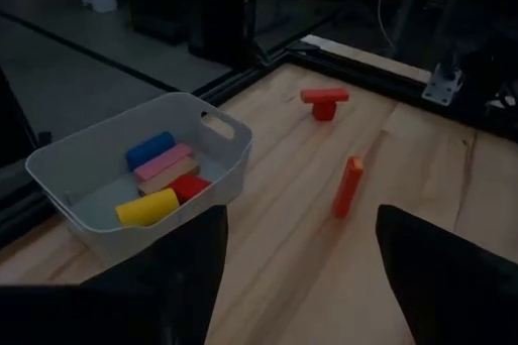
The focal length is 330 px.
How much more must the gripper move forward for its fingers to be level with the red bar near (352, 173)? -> 23.3 centimetres
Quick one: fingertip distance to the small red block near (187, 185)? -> 28.1 centimetres
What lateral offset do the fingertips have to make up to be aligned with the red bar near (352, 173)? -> Right 7.2 centimetres
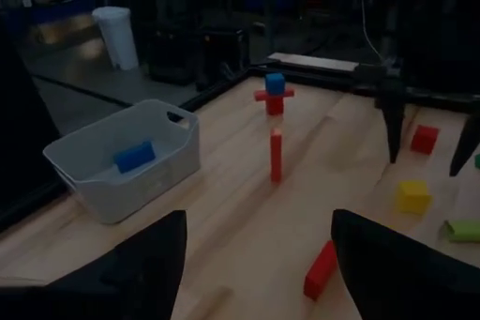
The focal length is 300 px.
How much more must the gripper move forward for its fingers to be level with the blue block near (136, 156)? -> 37.5 centimetres
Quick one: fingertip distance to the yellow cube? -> 32.8 centimetres
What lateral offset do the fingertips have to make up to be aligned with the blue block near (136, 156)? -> Left 17.0 centimetres
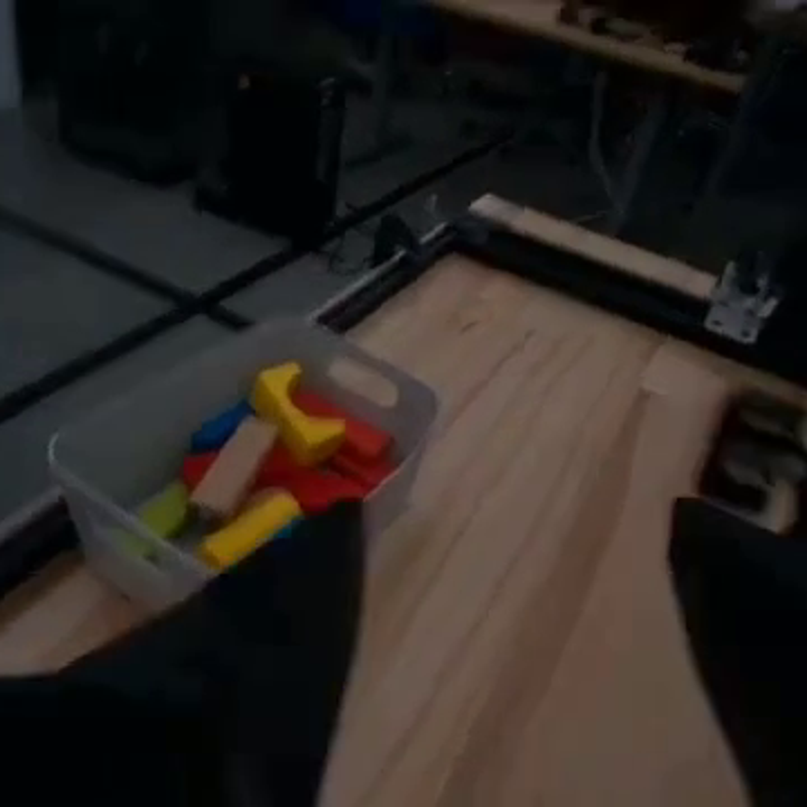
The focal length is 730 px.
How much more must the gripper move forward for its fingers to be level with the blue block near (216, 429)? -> 33.5 centimetres
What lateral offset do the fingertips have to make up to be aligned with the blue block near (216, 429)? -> Left 16.6 centimetres
